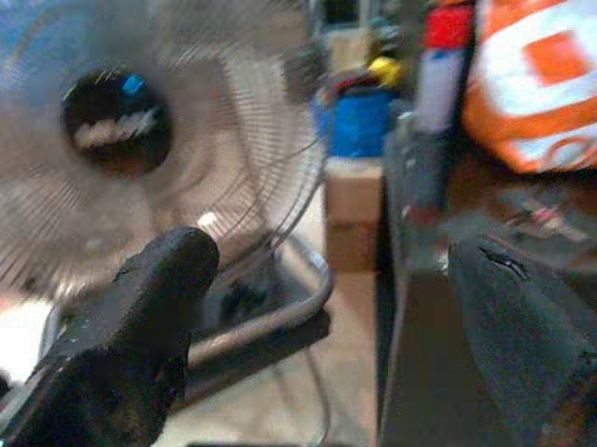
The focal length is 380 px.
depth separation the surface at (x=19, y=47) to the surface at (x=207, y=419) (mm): 552
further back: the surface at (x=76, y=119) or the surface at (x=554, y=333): surface at (x=76, y=119)
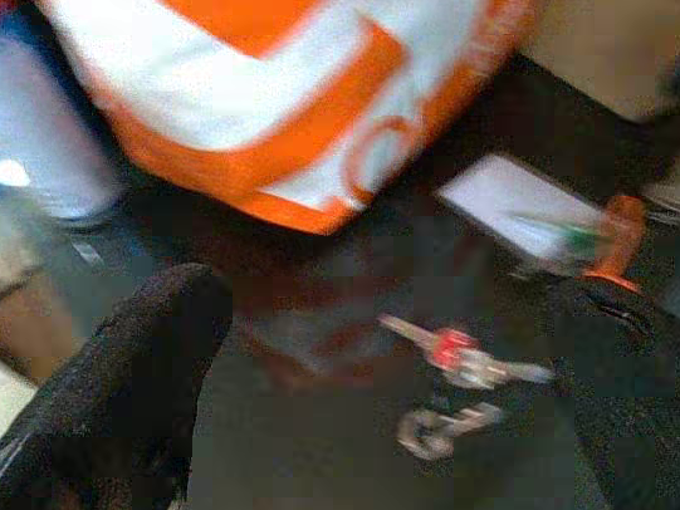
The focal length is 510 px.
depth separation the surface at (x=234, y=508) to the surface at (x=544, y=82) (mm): 145
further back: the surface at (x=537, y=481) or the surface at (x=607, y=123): surface at (x=607, y=123)
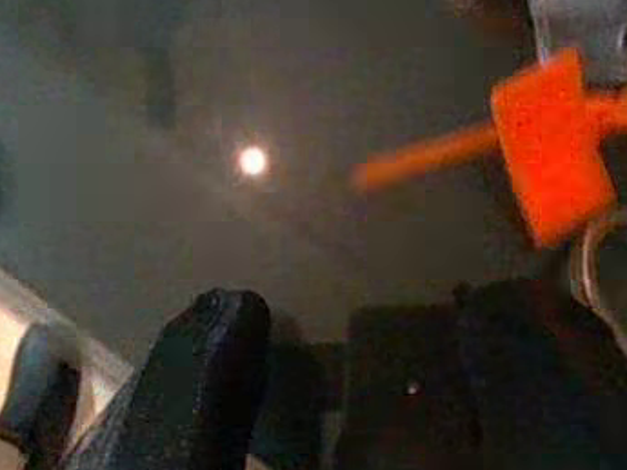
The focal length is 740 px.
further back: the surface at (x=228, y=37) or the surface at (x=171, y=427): surface at (x=228, y=37)
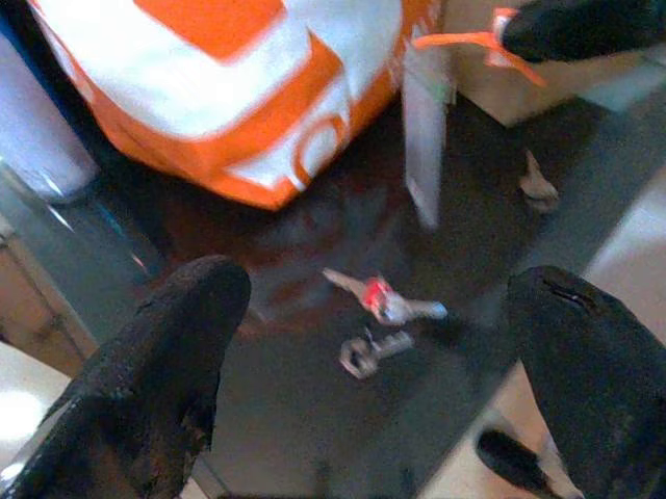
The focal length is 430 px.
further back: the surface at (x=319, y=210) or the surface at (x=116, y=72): surface at (x=319, y=210)
